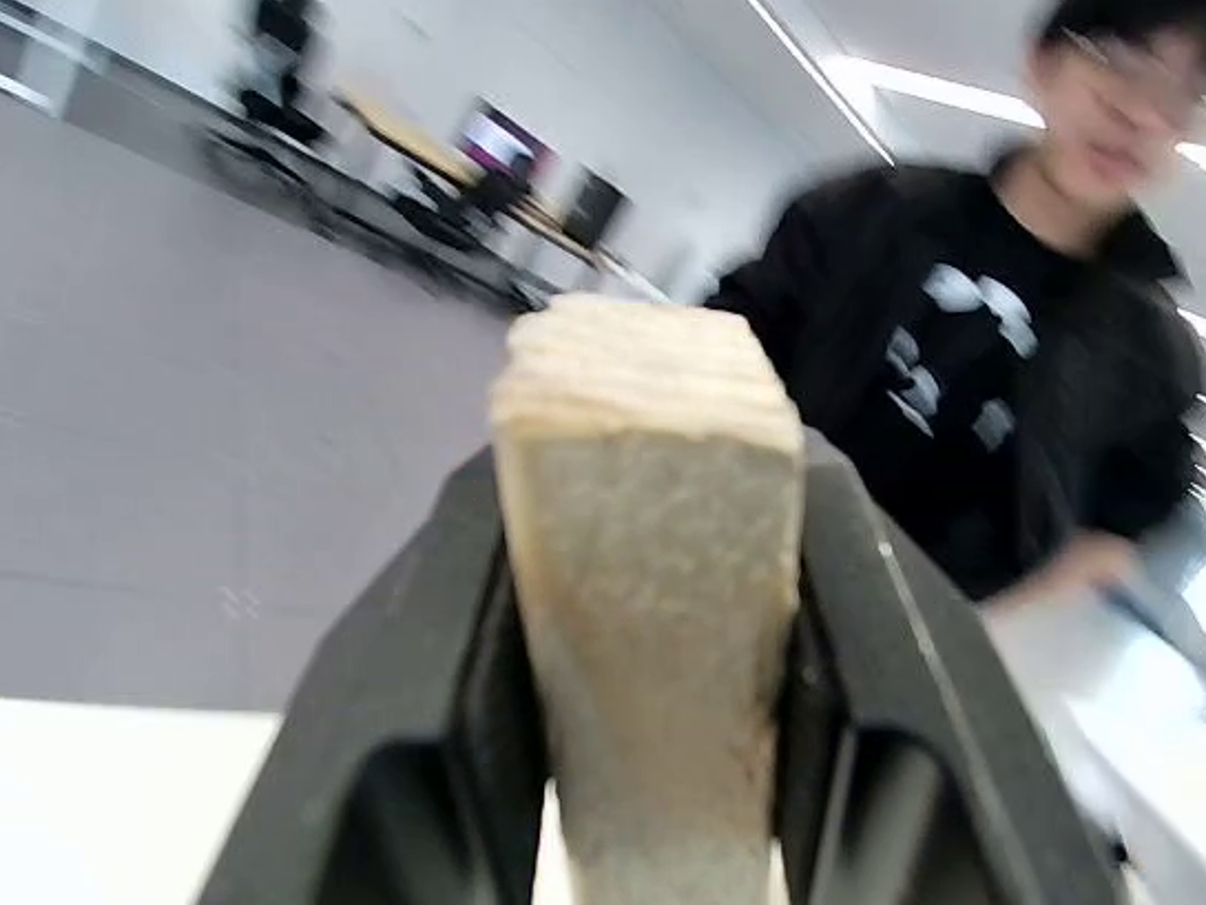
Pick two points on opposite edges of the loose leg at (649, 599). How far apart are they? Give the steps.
True span ~ 2.5 cm
Edge pixels: (518, 599), (797, 599)
Span in the image = 797 - 518 = 279 px
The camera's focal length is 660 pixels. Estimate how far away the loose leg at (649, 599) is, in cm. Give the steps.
Depth = focal length * true span / span in the image = 660 * 2.5 / 279 = 5.9 cm
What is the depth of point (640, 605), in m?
0.06
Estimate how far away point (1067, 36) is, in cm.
63.6
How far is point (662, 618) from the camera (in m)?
0.06
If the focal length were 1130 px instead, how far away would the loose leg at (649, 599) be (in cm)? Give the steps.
Depth = focal length * true span / span in the image = 1130 * 2.5 / 279 = 10.1 cm
